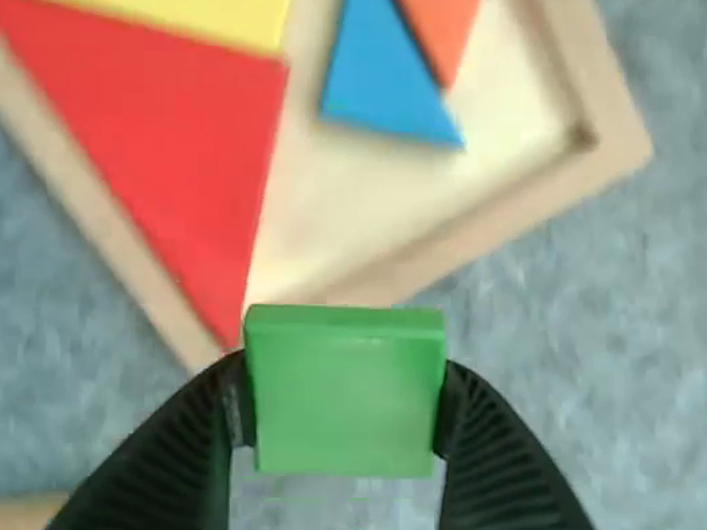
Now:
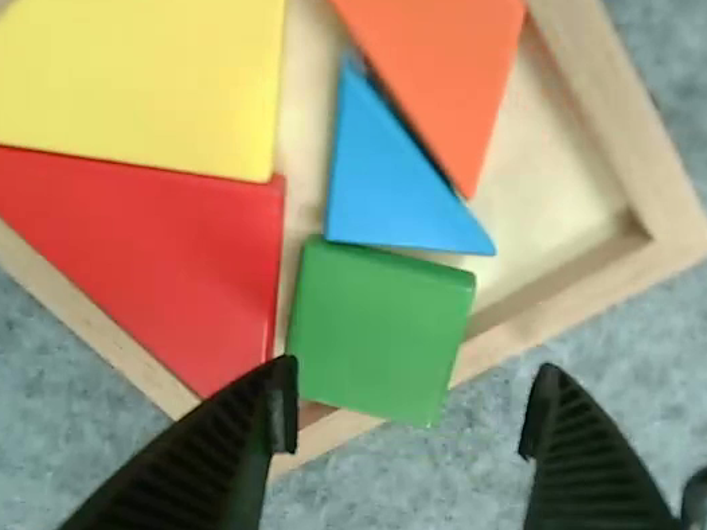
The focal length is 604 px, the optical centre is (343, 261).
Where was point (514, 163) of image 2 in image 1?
[486, 73]
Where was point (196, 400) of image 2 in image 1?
[175, 290]
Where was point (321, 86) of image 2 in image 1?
out of view
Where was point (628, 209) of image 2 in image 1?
[578, 125]
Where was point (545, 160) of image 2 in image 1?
[511, 73]
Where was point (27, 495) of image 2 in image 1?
out of view
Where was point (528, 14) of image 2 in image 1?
out of view
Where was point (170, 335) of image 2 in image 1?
[159, 213]
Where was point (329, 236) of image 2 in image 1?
[324, 116]
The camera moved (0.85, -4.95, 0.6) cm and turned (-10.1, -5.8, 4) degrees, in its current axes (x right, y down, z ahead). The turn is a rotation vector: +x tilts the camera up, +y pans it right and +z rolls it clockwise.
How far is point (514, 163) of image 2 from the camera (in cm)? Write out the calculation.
Same point in image 1: (486, 73)
Lens distortion: small
With the camera's turn undone = (486, 73) rotated by (10.1, 5.8, -4) degrees = (547, -73)
Parallax in y = -73 - 163 = -236 px
Pixels from centre = -73 - 261 = -334 px
Depth = (focal length * move down - pixels from centre * move ahead) / parallax = (604 * (-4.95) - (-334) * 0.6) / (-236) = (-2989.8 - (-200.4)) / (-236) = -2789.4 / (-236) = 11.8 cm
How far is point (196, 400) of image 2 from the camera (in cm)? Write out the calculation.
Same point in image 1: (175, 290)
Lens distortion: small
With the camera's turn undone = (175, 290) rotated by (10.1, 5.8, -4) degrees = (237, 193)
Parallax in y = 193 - 400 = -207 px
Pixels from centre = 193 - 261 = -68 px
Depth = (focal length * move down - pixels from centre * move ahead) / parallax = (604 * (-4.95) - (-68) * 0.6) / (-207) = (-2989.8 - (-40.8)) / (-207) = -2949 / (-207) = 14.2 cm
